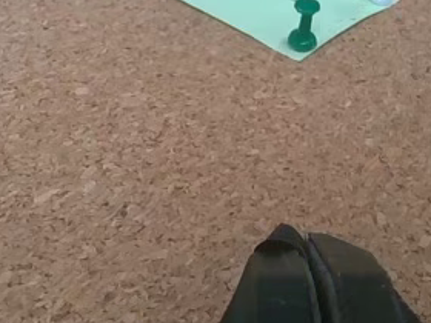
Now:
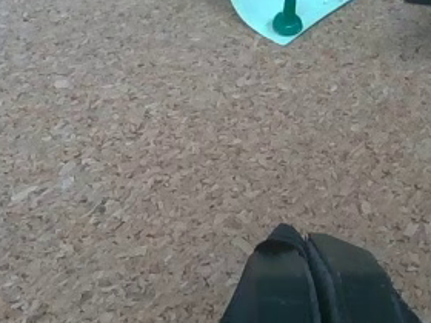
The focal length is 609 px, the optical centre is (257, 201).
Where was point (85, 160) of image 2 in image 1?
[106, 165]
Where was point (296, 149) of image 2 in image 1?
[312, 161]
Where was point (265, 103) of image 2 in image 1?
[281, 116]
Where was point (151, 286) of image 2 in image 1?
[173, 289]
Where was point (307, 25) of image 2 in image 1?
[321, 42]
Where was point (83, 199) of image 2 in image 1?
[105, 202]
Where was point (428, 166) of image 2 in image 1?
out of view
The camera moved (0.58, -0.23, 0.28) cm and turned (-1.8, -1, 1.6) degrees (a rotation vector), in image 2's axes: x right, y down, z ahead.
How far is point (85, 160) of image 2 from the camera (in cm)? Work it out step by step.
In image 1: (106, 165)
Lens distortion: small
With the camera's turn undone = (106, 165) rotated by (1.8, 1, -1.6) degrees = (116, 150)
Parallax in x = 116 - 85 = 31 px
Pixels from centre = 116 - 257 = -141 px
Depth = (focal length × move right - pixels from centre × move ahead) / parallax = (609 × 0.58 - (-141) × 0.28) / 31 = (353.22 - (-39.48)) / 31 = 392.7 / 31 = 12.7 cm
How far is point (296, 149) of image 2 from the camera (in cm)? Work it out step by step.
In image 1: (312, 161)
Lens distortion: small
With the camera's turn undone = (312, 161) rotated by (1.8, 1, -1.6) degrees = (321, 140)
Parallax in x = 321 - 296 = 25 px
Pixels from centre = 321 - 257 = 64 px
Depth = (focal length × move right - pixels from centre × move ahead) / parallax = (609 × 0.58 - 64 × 0.28) / 25 = (353.22 - 17.92) / 25 = 335.3 / 25 = 13.4 cm
